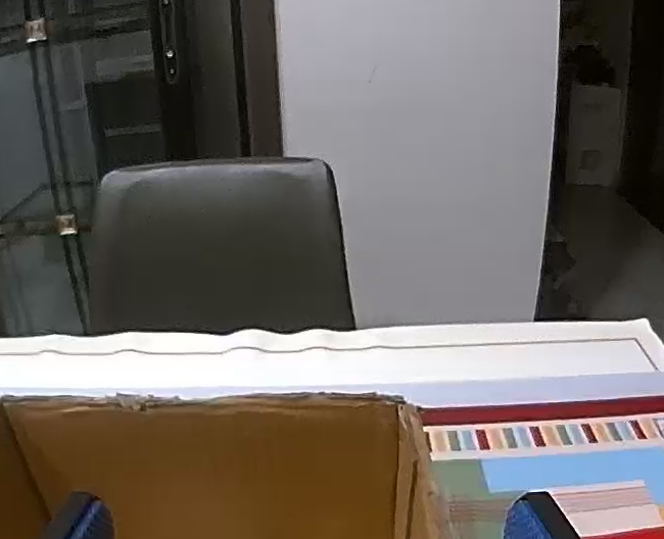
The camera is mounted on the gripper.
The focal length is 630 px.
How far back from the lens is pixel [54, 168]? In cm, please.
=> 147.5 centimeters
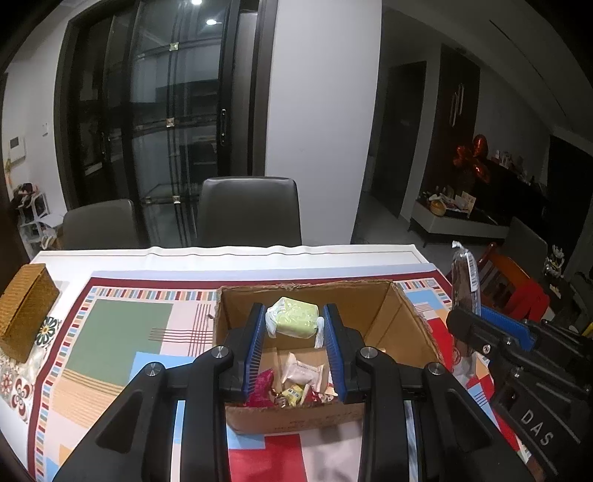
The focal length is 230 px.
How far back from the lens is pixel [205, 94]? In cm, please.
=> 99.7 centimeters
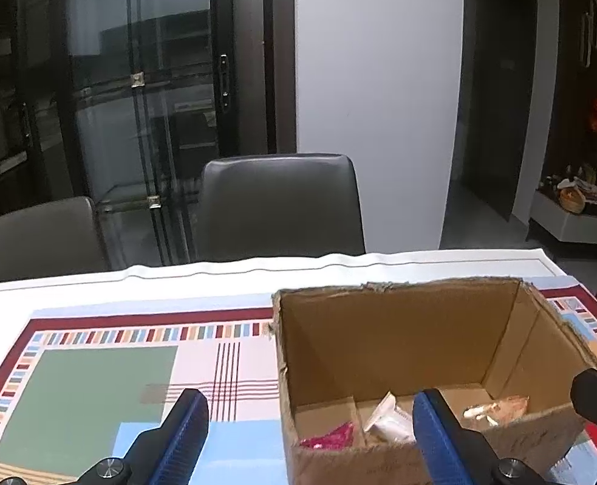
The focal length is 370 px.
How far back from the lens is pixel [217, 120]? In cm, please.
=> 132.3 centimeters
